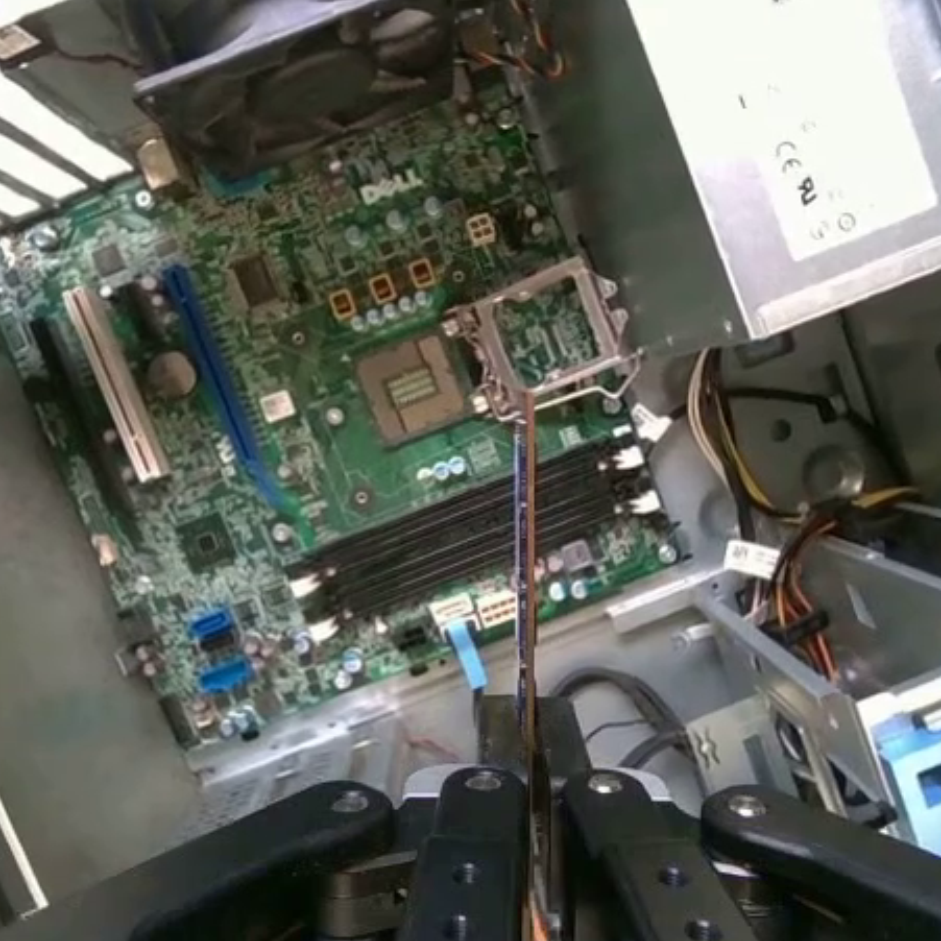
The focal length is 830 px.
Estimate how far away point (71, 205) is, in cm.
35.1
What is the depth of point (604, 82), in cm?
25.6
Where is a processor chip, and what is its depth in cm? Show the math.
Position in the image: (409, 380)
Opposite edges: (395, 344), (431, 431)
Span in pixels = sqrt((431 - 395)^2 + (431 - 344)^2) = 94 px
Actual span: about 4.1 cm
Depth = focal length * actual span / span in pixels = 830 * 4.1 / 94 = 36.2 cm
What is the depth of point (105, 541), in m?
0.361
